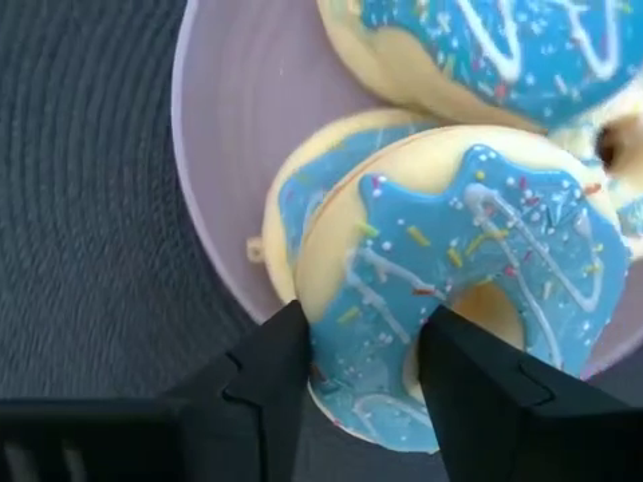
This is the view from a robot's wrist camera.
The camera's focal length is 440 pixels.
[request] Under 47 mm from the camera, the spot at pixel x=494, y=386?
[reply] no
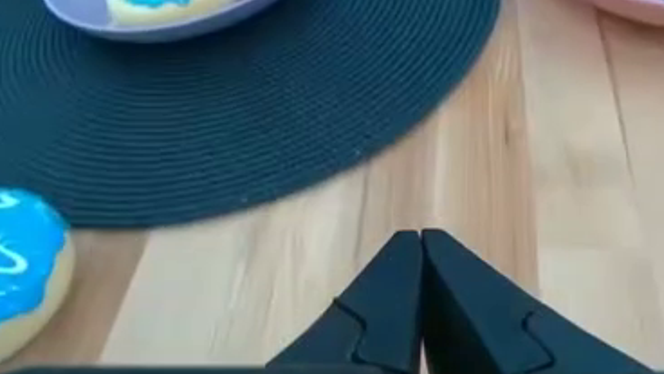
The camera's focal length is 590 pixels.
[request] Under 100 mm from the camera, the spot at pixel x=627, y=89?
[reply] no
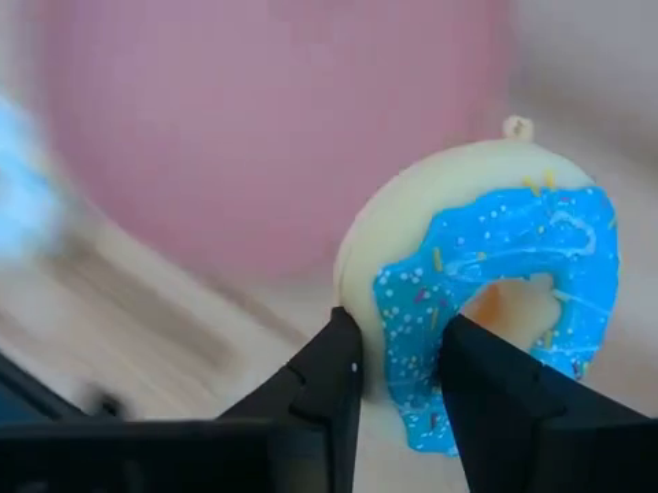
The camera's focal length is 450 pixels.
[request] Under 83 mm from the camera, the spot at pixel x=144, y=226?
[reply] no
